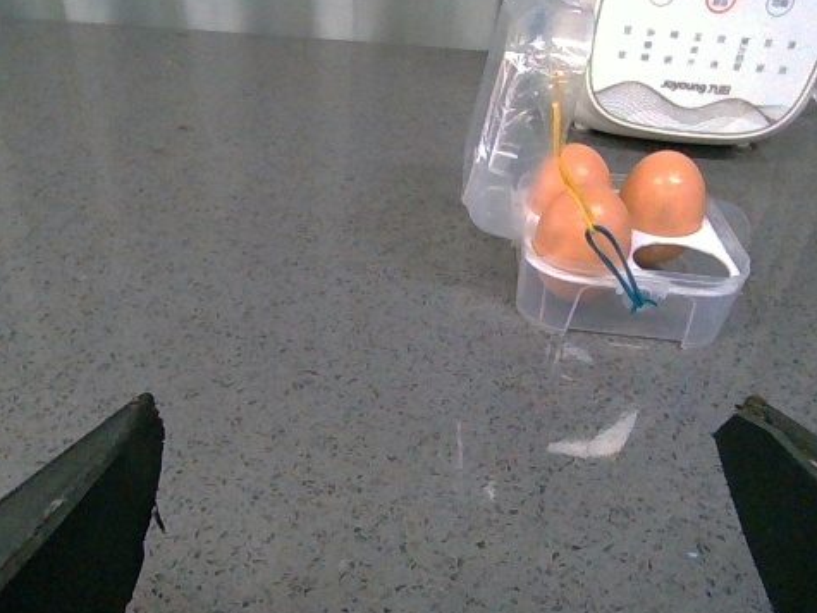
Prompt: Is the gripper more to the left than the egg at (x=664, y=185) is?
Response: Yes

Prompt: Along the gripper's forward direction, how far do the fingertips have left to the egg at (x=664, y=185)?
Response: 23.0 cm

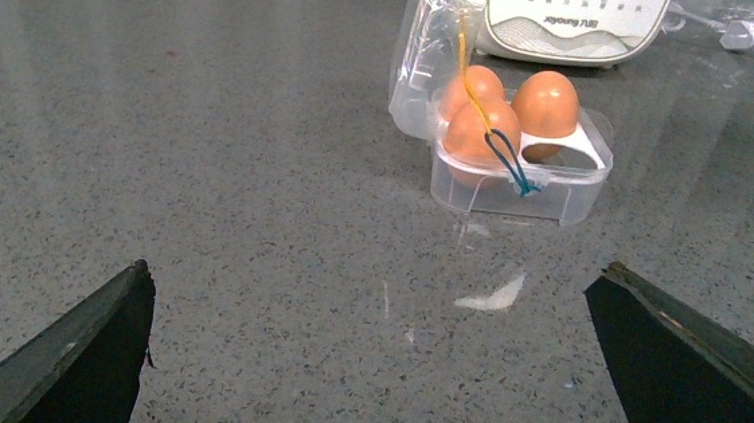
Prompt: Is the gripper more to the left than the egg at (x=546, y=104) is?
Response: Yes

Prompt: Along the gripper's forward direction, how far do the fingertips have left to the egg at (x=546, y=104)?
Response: 22.7 cm

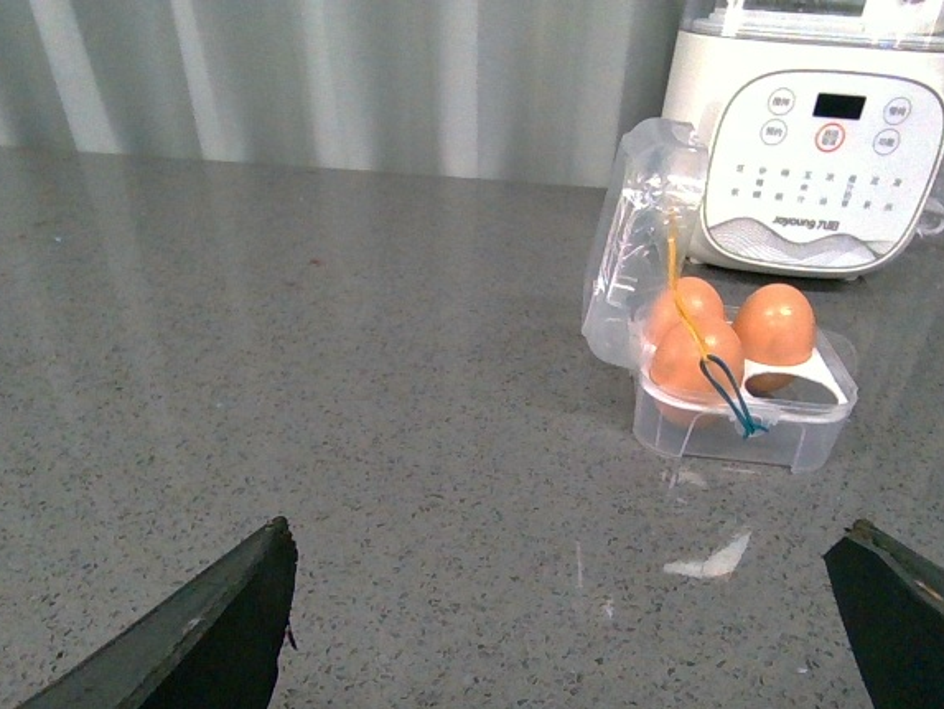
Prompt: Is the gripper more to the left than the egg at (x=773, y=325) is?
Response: Yes

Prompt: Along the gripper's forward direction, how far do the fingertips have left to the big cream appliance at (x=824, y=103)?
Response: 39.9 cm

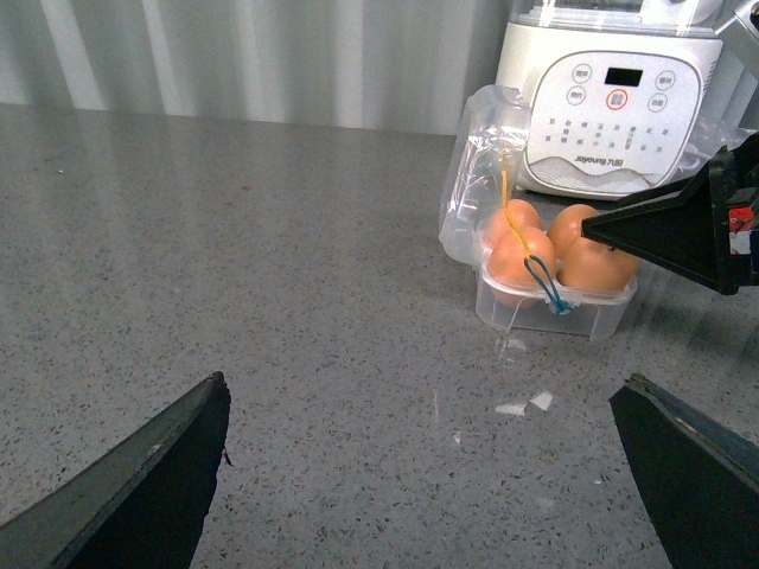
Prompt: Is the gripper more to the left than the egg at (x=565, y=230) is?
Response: Yes

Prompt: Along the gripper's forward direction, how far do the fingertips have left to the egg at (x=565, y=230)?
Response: 23.2 cm

